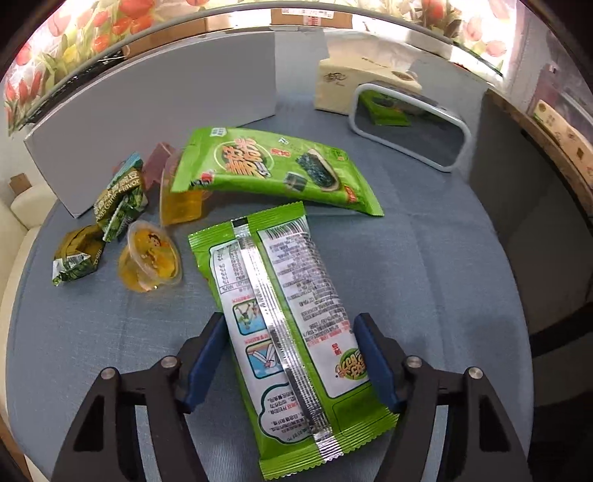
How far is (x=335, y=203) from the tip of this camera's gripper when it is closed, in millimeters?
82

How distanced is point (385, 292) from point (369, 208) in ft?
0.22

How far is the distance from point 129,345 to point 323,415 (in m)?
0.12

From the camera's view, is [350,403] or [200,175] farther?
[200,175]

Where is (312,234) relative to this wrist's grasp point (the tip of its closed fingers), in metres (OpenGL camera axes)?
(0.014, 0.050, -0.027)

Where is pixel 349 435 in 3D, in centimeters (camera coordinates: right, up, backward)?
(2.6, -8.2, -7.9)

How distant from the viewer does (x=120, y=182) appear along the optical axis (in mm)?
139

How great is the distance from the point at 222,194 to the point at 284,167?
0.203ft

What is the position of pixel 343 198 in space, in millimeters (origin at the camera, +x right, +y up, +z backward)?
(36, 40, -153)

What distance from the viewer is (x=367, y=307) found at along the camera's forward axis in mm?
130

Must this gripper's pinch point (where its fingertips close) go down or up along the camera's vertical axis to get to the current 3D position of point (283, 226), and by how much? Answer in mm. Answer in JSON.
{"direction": "up", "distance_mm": 52}

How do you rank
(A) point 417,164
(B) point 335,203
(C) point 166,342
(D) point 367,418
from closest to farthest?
1. (D) point 367,418
2. (C) point 166,342
3. (B) point 335,203
4. (A) point 417,164

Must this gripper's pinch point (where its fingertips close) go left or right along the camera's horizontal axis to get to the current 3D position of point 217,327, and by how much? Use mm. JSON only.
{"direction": "left", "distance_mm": 35}

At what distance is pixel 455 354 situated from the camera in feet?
0.36

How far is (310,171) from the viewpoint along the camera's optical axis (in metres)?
0.15

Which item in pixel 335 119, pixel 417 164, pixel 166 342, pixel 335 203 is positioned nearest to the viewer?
pixel 166 342

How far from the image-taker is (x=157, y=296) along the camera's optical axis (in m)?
0.13

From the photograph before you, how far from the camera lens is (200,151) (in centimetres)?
13.2

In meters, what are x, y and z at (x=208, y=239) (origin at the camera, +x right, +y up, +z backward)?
(-0.051, 0.010, -0.131)

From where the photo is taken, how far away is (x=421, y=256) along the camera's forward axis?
0.15 m

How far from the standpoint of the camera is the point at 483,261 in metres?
0.15

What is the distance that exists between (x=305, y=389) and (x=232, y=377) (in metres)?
0.04

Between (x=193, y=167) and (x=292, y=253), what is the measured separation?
8.2 cm

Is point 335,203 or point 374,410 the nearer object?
point 374,410

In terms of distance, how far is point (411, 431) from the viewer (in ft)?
0.14

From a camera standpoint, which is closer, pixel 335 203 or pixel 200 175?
pixel 200 175

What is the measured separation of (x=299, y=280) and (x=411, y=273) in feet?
0.27
